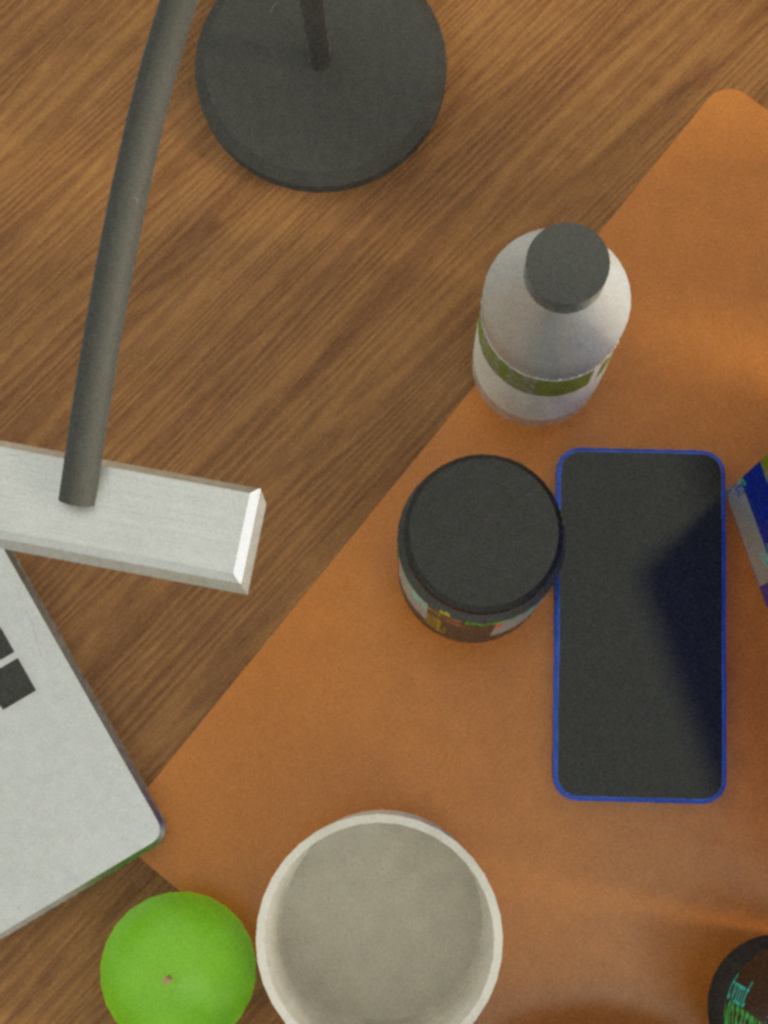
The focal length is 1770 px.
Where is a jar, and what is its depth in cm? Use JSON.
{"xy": [479, 547], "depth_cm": 64.5}
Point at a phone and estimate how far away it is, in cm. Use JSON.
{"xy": [640, 627], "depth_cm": 75.1}
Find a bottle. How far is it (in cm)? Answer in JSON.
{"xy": [548, 324], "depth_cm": 64.7}
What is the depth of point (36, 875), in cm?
73.4
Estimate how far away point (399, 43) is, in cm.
78.2
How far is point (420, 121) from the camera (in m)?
0.78
